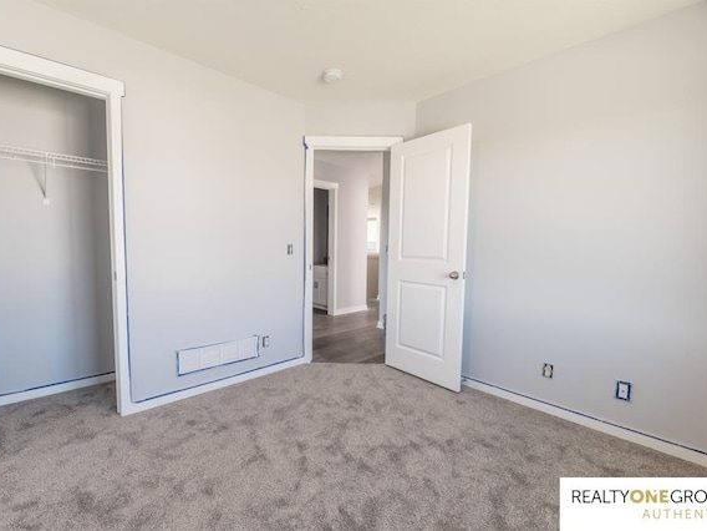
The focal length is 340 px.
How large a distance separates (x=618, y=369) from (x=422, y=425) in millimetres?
1235

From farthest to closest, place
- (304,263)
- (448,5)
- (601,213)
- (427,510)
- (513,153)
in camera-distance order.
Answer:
1. (304,263)
2. (513,153)
3. (601,213)
4. (448,5)
5. (427,510)

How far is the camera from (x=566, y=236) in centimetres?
226

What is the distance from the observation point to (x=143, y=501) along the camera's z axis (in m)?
1.46

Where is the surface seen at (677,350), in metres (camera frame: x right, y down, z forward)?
(1.78, 0.47, 1.92)

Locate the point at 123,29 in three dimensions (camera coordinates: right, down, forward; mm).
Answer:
(-1399, -1434, 2025)

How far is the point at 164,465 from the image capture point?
1.70 meters

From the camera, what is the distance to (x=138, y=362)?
2.25m

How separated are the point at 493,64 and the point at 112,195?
8.83 ft

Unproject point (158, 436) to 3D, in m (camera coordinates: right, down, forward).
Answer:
(-1.14, 1.00, 1.96)

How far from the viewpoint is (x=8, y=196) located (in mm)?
2255

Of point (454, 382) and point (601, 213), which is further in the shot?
point (454, 382)

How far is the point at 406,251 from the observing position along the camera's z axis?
9.80ft

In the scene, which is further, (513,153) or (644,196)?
(513,153)

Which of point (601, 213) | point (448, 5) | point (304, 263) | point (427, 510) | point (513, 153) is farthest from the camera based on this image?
point (304, 263)

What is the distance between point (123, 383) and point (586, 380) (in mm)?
2997

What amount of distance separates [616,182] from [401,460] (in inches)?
79.9

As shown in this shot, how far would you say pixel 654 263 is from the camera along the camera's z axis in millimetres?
1961

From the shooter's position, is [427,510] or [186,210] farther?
[186,210]

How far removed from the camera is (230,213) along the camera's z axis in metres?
2.67

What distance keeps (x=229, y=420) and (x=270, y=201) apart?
1731 millimetres

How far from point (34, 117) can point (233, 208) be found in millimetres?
1436

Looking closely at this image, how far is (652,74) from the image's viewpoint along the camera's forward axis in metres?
1.94
